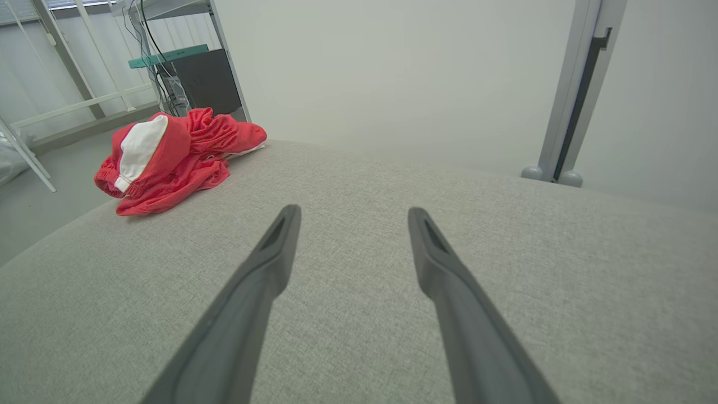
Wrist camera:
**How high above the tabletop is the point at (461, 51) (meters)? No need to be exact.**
0.10 metres.

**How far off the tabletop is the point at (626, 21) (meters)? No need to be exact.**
0.14 metres.

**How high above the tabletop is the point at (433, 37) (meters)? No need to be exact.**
0.13 metres.

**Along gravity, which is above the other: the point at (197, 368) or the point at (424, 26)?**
The point at (424, 26).

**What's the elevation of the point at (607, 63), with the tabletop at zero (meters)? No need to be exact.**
0.08 metres.

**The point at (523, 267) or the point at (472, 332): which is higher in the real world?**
The point at (472, 332).

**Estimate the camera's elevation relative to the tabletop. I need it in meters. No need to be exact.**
0.17 metres.

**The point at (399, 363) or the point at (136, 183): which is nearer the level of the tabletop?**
The point at (399, 363).

